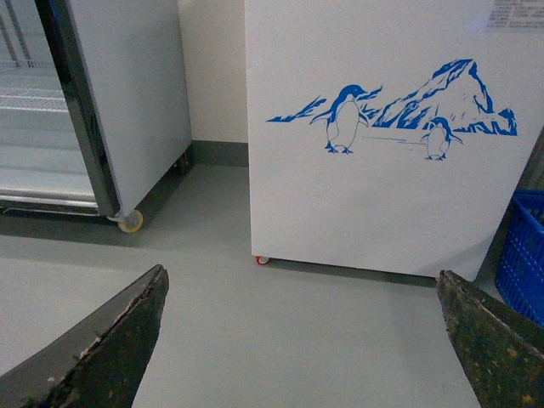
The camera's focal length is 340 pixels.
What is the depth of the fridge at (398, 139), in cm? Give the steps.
Real size ≈ 47.5 cm
Edges: (248, 139), (535, 139)
Apparent size = 535 - 248 = 287 px
Distance = focal length * real size / apparent size = 340 * 47.5 / 287 = 56.3 cm
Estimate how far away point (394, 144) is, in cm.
58.4
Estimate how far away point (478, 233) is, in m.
0.658
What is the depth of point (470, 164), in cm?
58.0
